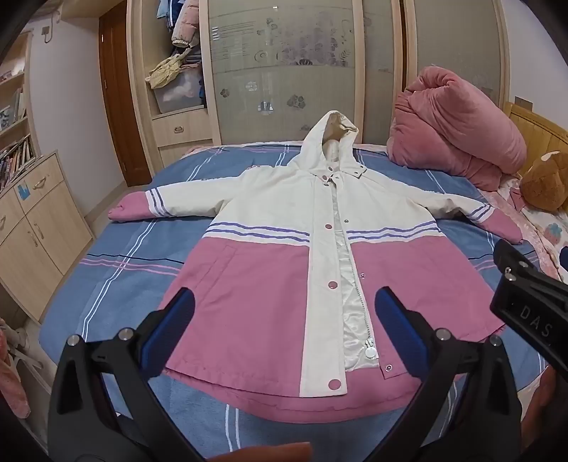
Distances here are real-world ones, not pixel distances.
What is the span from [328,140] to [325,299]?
650 mm

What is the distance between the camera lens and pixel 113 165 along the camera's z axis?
165.7cm

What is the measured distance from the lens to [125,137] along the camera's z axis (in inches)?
61.43

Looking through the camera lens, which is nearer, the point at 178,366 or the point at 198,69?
the point at 178,366

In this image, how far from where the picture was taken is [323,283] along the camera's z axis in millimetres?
334

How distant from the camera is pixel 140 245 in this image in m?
0.440

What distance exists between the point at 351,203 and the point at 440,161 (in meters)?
0.522

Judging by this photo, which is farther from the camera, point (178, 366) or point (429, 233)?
point (429, 233)

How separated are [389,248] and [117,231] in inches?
27.33

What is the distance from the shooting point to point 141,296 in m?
0.323

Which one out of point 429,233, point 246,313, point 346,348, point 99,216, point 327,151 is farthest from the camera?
point 99,216

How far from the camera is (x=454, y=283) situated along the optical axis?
300mm

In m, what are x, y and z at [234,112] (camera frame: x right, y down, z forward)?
(-0.260, -0.607, 1.024)

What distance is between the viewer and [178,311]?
88mm

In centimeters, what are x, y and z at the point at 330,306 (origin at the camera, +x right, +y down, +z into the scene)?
(6.8, 11.6, 29.9)

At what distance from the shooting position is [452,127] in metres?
0.552

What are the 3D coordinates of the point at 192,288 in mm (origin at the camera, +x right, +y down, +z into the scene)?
(-144, 97, 315)

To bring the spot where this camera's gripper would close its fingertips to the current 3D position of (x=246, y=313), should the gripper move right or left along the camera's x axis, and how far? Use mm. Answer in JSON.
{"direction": "left", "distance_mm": 52}

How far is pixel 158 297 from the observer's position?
32.6cm

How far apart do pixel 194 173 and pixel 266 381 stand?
2.339ft

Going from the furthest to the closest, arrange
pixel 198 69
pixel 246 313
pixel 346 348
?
pixel 198 69 > pixel 246 313 > pixel 346 348

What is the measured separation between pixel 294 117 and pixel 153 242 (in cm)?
91.7

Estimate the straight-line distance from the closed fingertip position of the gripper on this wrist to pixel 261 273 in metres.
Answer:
0.222

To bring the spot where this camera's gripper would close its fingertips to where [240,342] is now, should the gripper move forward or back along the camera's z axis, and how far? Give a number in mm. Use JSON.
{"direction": "forward", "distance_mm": 122}

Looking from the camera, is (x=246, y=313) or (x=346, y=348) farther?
(x=246, y=313)

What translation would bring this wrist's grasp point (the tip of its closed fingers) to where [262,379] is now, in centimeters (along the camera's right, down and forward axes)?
(-2.5, 14.7, 8.4)

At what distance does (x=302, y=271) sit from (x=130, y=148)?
7.115 feet
